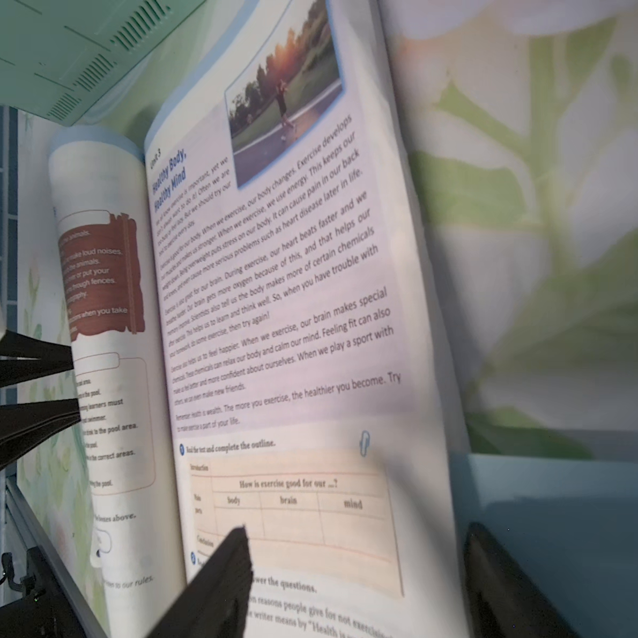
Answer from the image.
The book at (268,398) is located 65 mm from the end effector's fingertips.
